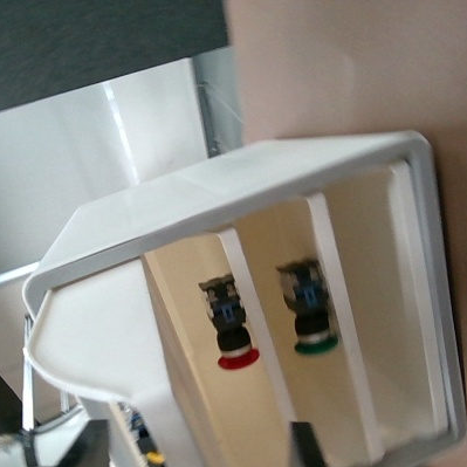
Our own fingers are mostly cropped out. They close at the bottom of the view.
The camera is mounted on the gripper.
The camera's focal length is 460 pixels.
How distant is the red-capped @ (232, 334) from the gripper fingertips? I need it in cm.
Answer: 23.0 centimeters
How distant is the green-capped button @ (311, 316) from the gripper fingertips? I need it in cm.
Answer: 23.7 centimeters
